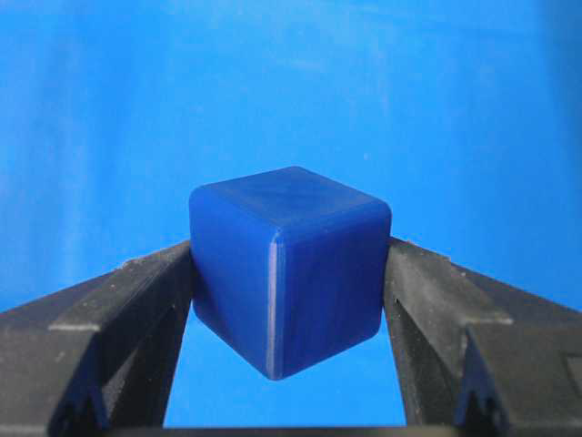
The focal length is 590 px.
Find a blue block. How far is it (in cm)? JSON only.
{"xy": [289, 243], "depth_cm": 12.3}
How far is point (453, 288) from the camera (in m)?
0.11
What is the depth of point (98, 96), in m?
0.44
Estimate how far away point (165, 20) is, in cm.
46.7
